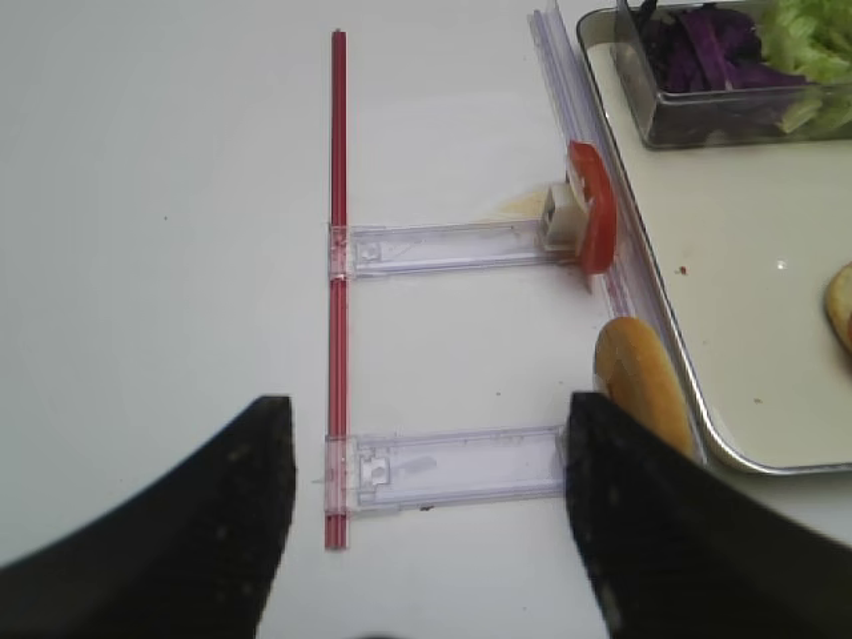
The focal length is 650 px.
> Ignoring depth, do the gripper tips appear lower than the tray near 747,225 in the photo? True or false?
true
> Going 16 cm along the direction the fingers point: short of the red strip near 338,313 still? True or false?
true
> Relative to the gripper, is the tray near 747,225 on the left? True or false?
false
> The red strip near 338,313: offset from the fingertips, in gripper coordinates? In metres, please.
0.051 m left, 0.084 m down, 0.251 m forward
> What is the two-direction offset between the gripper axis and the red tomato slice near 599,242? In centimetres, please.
9.5 cm right, 3.7 cm down
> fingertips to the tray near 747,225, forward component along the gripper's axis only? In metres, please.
0.297 m
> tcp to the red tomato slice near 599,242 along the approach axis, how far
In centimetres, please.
23.8 cm
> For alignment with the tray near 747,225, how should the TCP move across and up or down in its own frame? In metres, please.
0.204 m right, 0.045 m down
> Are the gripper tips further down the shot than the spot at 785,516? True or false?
false
